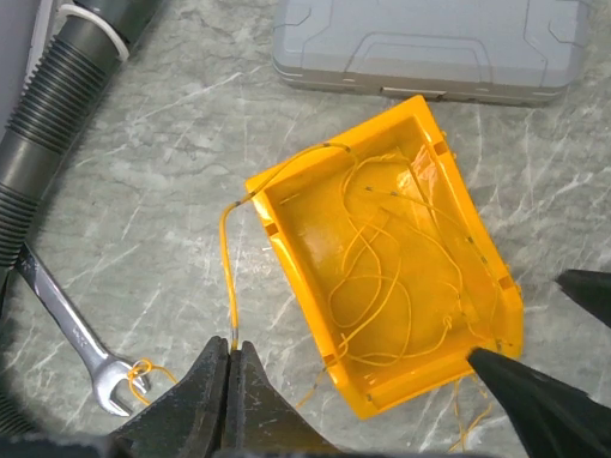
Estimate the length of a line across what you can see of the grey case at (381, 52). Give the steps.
Real span ≈ 19.6 cm
Edge pixels: (272, 52), (582, 52)
Span in the image = 582 - 272 = 310 px
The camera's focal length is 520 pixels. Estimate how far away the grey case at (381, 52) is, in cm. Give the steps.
Depth = focal length · real span / span in the image = 520 · 19.6 / 310 = 32.9 cm
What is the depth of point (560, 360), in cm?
37.3
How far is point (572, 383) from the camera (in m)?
0.372
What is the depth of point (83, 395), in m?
0.428
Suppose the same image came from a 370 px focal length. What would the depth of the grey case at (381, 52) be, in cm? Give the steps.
Depth = focal length · real span / span in the image = 370 · 19.6 / 310 = 23.4 cm
